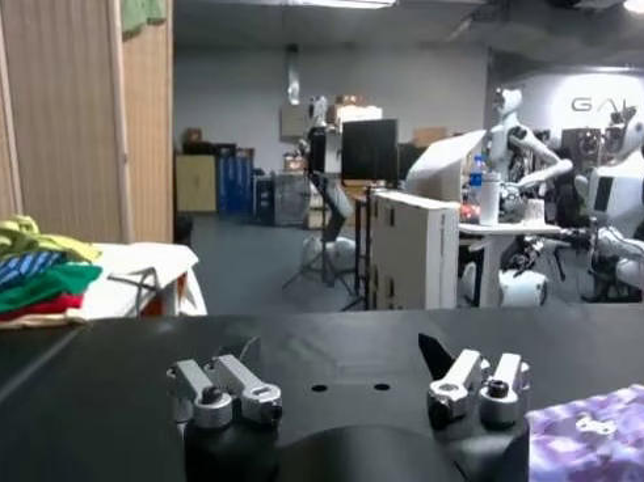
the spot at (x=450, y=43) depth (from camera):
6865mm.
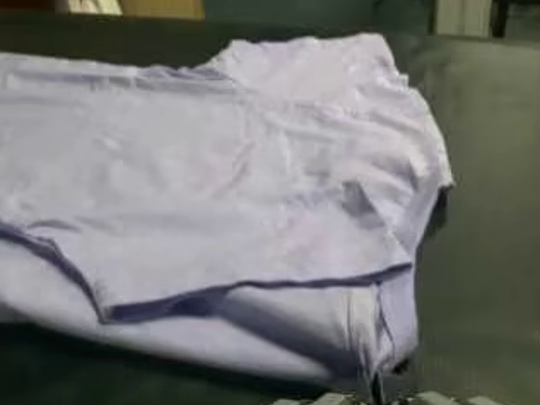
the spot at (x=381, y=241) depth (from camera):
292mm.
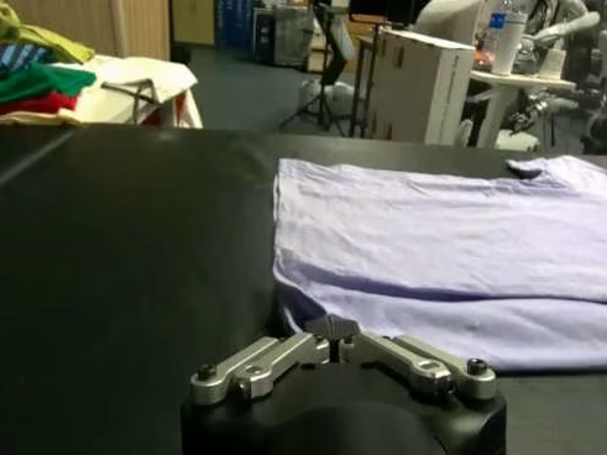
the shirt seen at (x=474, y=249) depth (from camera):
366mm.
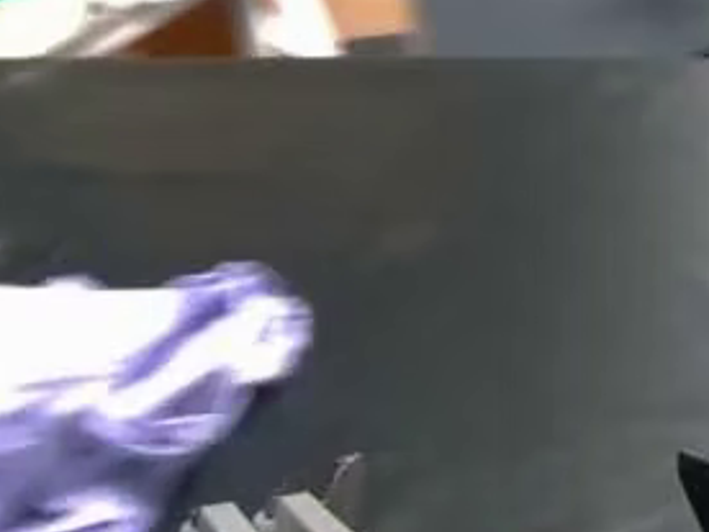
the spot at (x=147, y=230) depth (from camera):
496mm.
